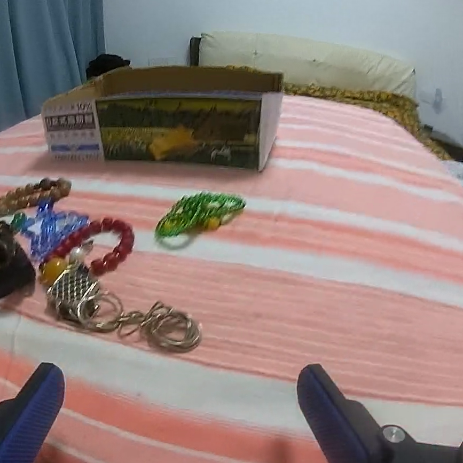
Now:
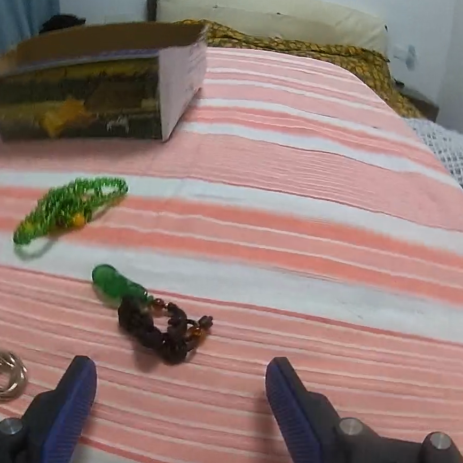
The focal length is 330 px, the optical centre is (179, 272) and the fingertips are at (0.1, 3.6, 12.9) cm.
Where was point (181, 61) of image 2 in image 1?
[276, 105]
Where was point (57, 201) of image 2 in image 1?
[196, 206]
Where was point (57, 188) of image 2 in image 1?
[189, 197]
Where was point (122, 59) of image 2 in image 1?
[226, 98]
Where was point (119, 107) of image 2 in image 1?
[225, 138]
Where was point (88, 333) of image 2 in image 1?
[247, 301]
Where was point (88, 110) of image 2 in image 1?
[196, 139]
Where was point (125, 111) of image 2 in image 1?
[229, 143]
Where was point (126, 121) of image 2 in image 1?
[228, 151]
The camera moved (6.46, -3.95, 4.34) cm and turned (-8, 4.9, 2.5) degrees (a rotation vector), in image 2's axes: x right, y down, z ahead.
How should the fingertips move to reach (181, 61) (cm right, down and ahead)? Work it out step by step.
Same point in image 1: (276, 105)
Lens distortion: too large to triangulate
Estimated depth ≈ 23.9 cm
Right of the camera ≈ 0.2 cm
Down from the camera ≈ -18.0 cm
Offset = (right, down, depth) - fingertips = (0.2, -18.0, 23.9) - (0.1, 3.6, 12.9) = (0.1, -21.6, 11.0) cm
Between the fingers? no
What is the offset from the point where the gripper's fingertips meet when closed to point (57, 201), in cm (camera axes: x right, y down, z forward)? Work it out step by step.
Same point in image 1: (196, 206)
Lens distortion: too large to triangulate
Estimated depth ≈ 20.2 cm
Right of the camera ≈ -8.0 cm
Down from the camera ≈ -4.7 cm
Offset = (right, down, depth) - fingertips = (-8.0, -4.7, 20.2) - (0.1, 3.6, 12.9) = (-8.1, -8.3, 7.3) cm
Between the fingers? no
